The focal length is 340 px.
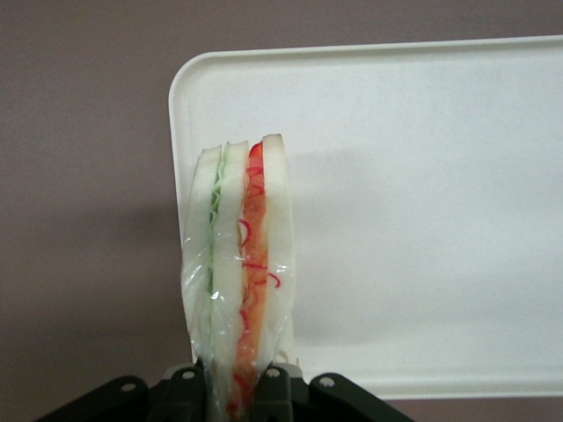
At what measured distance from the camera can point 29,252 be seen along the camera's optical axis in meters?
0.274

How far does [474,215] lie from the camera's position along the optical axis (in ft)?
0.850

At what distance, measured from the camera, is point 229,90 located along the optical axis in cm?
24.7

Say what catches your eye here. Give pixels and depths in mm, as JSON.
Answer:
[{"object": "sandwich", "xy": [239, 272], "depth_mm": 141}]

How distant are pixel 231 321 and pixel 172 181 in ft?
0.531

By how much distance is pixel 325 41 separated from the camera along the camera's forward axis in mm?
243

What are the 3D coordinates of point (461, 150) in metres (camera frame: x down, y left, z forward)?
(-0.048, -0.132, 0.252)

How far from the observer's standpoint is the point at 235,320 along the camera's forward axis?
13.0 centimetres

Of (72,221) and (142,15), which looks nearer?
(142,15)

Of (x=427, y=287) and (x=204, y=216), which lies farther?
(x=427, y=287)

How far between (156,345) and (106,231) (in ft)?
0.337

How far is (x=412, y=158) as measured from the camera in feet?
0.831

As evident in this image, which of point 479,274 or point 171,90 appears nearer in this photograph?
point 171,90

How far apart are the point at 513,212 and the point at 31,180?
37.3cm

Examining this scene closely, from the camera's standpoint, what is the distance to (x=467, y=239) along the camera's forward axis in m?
0.262

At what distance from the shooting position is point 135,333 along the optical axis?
11.17 inches

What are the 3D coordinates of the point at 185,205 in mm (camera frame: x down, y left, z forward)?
(-8, 74, 257)

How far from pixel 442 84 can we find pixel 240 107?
0.147 meters
